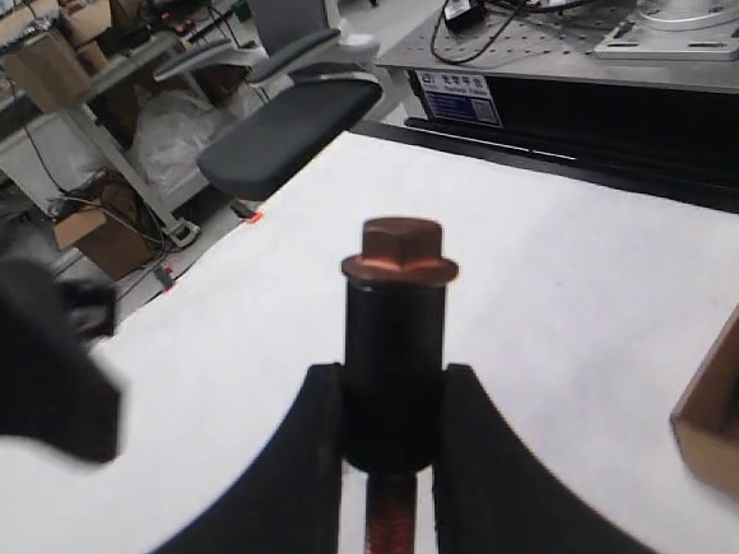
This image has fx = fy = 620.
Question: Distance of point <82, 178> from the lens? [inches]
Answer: I'd estimate 97.7 inches.

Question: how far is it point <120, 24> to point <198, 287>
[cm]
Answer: Just about 173.7 centimeters.

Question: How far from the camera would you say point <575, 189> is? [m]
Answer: About 0.522 meters.

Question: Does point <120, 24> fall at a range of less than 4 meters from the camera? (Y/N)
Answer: Y

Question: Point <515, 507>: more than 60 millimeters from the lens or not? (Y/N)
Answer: Y

